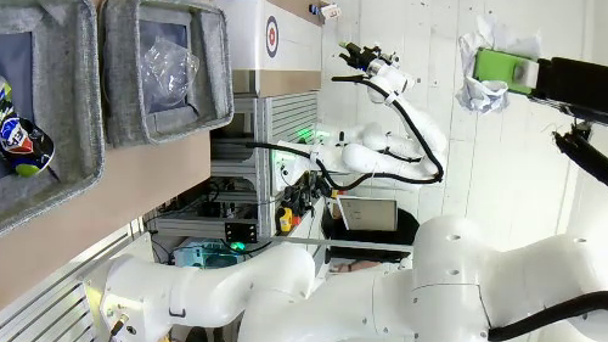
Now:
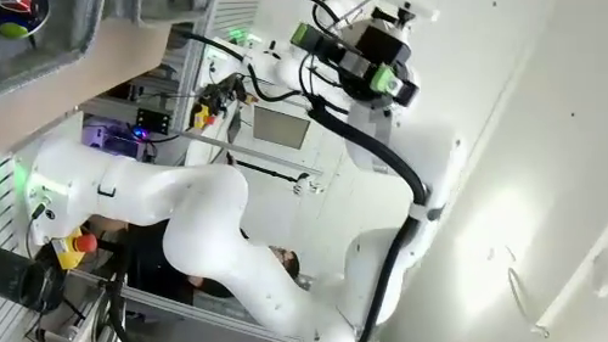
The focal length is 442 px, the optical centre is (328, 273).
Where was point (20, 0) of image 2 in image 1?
[21, 144]
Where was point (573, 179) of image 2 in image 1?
out of view
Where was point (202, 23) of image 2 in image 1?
[261, 130]
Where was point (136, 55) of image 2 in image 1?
[178, 171]
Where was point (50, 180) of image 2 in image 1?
[123, 298]
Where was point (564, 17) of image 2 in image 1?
[606, 24]
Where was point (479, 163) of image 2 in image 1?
[575, 199]
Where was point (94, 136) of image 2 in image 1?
[194, 257]
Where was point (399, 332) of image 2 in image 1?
out of view
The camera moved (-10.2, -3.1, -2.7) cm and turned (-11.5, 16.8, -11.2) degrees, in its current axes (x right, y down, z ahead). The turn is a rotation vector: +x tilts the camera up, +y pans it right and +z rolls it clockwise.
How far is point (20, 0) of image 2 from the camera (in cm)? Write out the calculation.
In image 1: (21, 144)
Lens distortion: too large to triangulate
Estimated depth ≈ 24.1 cm
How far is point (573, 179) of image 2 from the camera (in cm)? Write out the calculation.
In image 1: out of view, so can't triangulate
Estimated depth ≈ 207.0 cm
